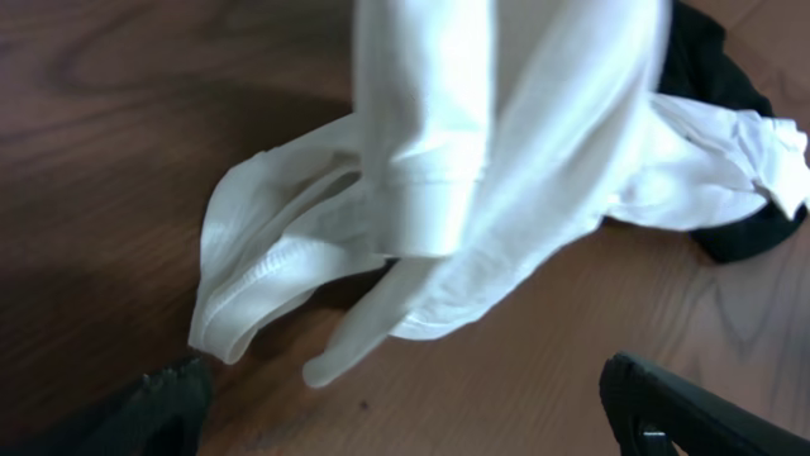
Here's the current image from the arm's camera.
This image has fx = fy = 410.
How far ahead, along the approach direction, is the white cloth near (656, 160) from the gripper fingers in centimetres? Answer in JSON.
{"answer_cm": 24.3}
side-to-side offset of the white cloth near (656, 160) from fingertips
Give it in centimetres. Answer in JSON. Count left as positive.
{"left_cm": -19.6}
